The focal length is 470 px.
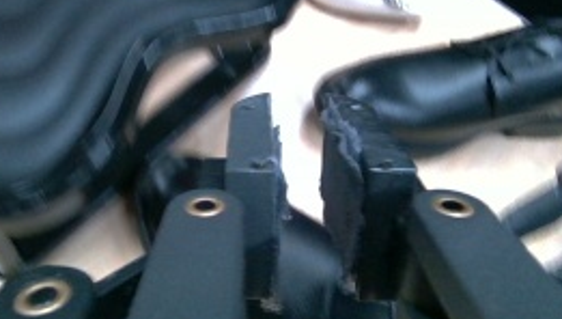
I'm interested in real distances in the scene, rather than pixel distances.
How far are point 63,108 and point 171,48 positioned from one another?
68 mm

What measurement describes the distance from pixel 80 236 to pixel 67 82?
0.119 meters

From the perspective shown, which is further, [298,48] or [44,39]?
[298,48]

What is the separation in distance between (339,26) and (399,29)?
0.069 m

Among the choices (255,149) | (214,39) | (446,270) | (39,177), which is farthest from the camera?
(214,39)

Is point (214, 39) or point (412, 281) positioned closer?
point (412, 281)

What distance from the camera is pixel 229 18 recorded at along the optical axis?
277 mm

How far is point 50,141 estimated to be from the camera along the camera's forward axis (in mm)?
211

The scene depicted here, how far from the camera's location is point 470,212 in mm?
75

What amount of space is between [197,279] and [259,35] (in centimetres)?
25.2

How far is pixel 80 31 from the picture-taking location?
23.4cm

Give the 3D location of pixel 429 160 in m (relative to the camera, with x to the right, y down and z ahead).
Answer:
(0.127, 0.000, 0.410)

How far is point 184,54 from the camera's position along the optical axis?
0.872ft

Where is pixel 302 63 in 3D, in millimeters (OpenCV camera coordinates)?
(19, -87, 422)

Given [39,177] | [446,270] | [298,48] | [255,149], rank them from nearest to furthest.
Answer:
[446,270], [255,149], [39,177], [298,48]

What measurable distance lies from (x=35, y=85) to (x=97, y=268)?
132 mm

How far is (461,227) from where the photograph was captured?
0.071m

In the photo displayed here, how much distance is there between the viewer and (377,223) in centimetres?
8.6

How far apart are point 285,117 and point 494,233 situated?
324mm

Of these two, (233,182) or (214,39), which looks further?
(214,39)

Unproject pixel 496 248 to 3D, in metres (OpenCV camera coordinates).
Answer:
(0.029, 0.012, 0.067)

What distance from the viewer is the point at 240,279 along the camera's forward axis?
0.062 meters

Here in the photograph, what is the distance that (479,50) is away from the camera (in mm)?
385
